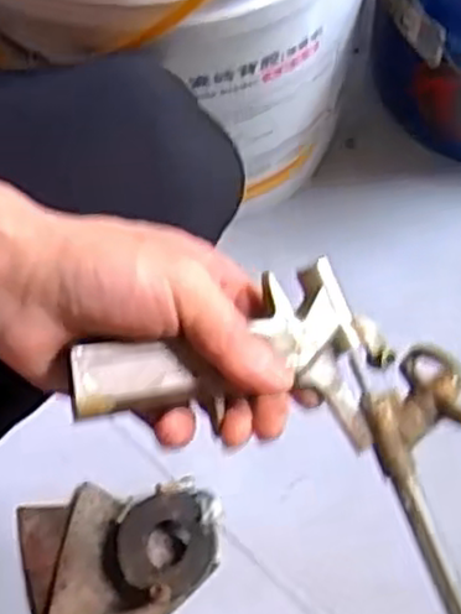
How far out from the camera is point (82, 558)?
2.120 ft

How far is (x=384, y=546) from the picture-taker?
0.643m

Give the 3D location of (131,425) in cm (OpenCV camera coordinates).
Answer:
(-7.5, 8.9, 68.3)

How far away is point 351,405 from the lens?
1.297ft

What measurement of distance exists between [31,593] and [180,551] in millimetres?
112

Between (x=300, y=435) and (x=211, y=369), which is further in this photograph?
(x=300, y=435)

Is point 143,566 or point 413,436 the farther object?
point 143,566

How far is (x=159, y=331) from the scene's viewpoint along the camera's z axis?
0.352 m

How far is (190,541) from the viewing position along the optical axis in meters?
0.626

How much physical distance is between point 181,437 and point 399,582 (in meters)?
0.343

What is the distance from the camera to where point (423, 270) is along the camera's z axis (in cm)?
73.5

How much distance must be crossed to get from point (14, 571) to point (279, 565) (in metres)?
0.193

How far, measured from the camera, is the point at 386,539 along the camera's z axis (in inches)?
25.38

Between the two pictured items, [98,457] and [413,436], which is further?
[98,457]

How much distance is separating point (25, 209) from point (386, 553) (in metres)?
0.411

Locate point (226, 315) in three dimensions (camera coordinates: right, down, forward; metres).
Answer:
(-0.001, 0.003, 0.356)

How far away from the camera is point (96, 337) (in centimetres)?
35.5

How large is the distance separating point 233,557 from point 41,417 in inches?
7.04

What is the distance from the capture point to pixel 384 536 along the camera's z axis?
2.117 feet

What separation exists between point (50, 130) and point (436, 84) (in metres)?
0.375

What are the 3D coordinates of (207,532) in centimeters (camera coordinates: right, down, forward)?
(-1.5, 15.6, 62.4)
